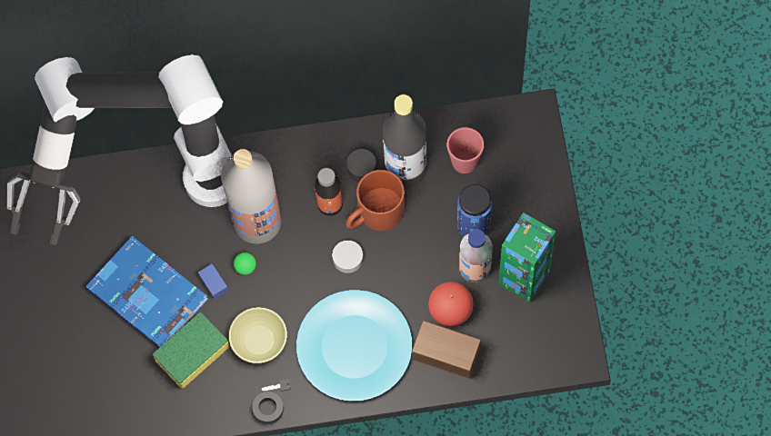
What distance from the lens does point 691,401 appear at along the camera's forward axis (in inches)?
181.31

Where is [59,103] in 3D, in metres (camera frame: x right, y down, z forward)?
(-0.554, -0.196, 3.583)

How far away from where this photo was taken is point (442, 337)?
3.704 metres

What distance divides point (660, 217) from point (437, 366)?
1.186 metres

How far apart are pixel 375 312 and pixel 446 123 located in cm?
39.0

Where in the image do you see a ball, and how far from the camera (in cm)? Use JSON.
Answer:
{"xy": [245, 263], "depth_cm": 377.2}

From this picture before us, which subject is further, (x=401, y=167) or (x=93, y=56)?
(x=93, y=56)

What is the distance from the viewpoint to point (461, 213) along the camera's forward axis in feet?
12.195

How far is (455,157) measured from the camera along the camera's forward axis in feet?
12.421

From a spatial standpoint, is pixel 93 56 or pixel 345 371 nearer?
pixel 345 371

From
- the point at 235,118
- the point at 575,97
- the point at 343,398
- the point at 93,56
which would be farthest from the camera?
the point at 575,97

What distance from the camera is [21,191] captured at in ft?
12.107

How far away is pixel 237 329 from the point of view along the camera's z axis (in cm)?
375.2

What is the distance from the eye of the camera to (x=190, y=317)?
377.9cm

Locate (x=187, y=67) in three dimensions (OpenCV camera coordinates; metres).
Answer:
(-0.324, -0.247, 3.455)

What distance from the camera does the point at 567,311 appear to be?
3.768m

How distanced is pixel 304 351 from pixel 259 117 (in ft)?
3.082

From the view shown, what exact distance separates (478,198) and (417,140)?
0.149 m
